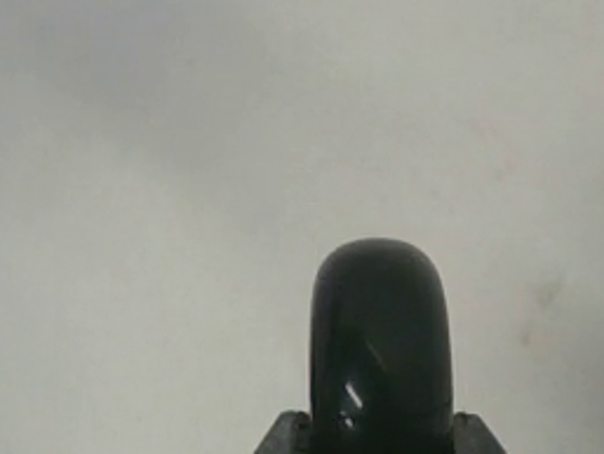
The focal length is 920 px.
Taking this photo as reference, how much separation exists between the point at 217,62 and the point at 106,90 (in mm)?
61

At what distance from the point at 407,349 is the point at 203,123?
0.249 metres

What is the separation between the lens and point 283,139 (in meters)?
0.335

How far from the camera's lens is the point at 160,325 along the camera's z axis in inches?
13.77

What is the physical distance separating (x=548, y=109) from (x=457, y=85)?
1.34 inches

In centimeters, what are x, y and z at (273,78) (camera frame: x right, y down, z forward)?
(-0.9, -5.3, 34.4)

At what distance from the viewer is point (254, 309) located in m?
0.324

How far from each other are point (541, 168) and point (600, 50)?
0.126 ft

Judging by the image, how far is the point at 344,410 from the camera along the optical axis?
12.2cm

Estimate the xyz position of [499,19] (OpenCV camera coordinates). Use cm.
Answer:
(6.3, -6.5, 29.3)

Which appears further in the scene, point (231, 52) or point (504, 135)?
point (231, 52)

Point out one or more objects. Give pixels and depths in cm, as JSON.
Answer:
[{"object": "black round charging case", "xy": [384, 394], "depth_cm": 12.1}]

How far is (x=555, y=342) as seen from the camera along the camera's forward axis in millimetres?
254

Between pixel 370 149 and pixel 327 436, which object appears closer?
pixel 327 436

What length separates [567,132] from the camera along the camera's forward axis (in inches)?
10.59

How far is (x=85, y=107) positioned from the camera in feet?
1.335

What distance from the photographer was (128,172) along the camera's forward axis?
0.381 m

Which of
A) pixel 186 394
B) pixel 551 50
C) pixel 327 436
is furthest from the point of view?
pixel 186 394
